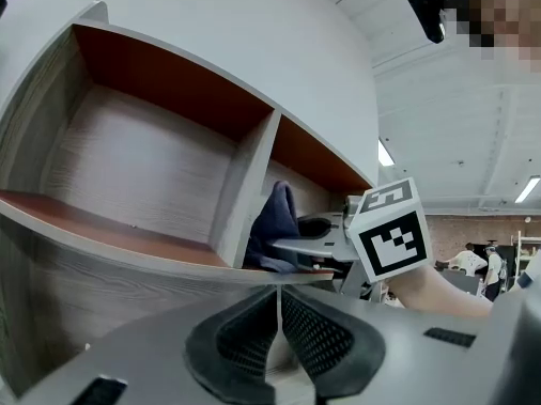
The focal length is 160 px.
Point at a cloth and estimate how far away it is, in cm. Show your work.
Location: (276, 222)
Edges: (270, 271), (276, 181)
Apparent span = sqrt((276 - 270)^2 + (271 - 181)^2) = 90 px
True span ≈ 11.2 cm
Distance = focal length * true span / apparent span = 160 * 11.2 / 90 = 19.9 cm
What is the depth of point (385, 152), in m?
2.289
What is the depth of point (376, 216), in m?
0.122
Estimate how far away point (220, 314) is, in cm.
6.6
